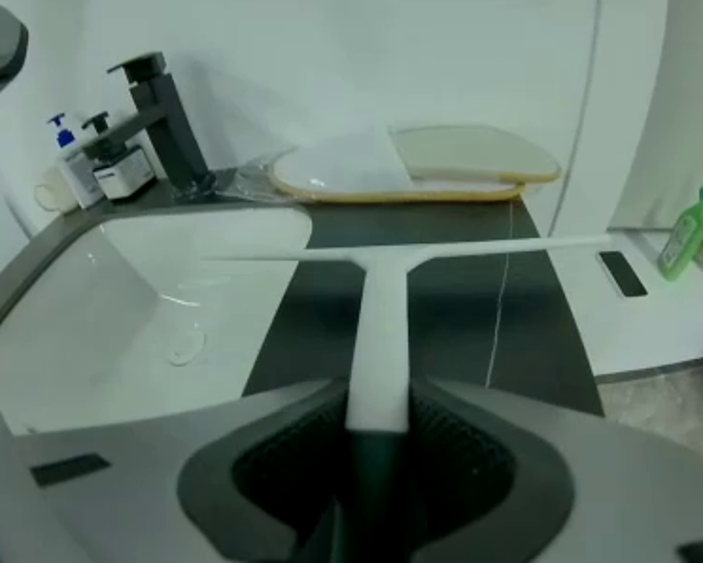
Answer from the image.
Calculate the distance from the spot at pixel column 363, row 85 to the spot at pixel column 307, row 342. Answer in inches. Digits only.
11.0

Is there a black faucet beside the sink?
Yes, a black faucet stands at the edge of the sink.

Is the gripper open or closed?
The gripper appears to be closed around the handle of a white T-shaped tool.

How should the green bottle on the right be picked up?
Grip it gently around its body and keep it upright.

